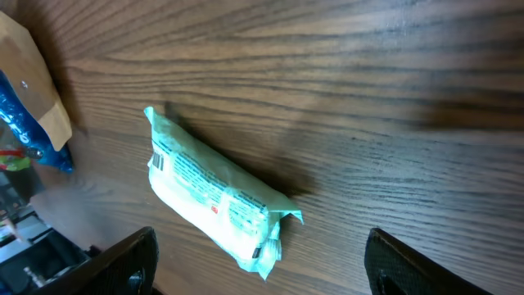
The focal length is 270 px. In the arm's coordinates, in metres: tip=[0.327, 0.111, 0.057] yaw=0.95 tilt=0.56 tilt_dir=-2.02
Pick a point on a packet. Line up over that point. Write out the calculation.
Packet: at (217, 196)
Where the gripper would land: (326, 158)
Offset right in the picture: about -0.051 m
Offset up in the picture: about -0.027 m
Picture right, in the arm's axes = (cos(yaw), sin(yaw)) = (cos(0.95), sin(0.95)) = (0.582, 0.813)
Picture up, in the arm's axes = (-sin(yaw), cos(yaw)) = (-0.813, 0.582)
Move = offset right * picture right + offset up * picture up = -0.051 * (0.582, 0.813) + (-0.027) * (-0.813, 0.582) = (-0.008, -0.057) m
New position = tip + move = (0.327, 0.111) + (-0.008, -0.057) = (0.319, 0.054) m
Length of the move = sqrt((-0.008)^2 + (-0.057)^2) = 0.058 m
Lined up already (within 0.02 m)? 0.058 >= 0.02, so no
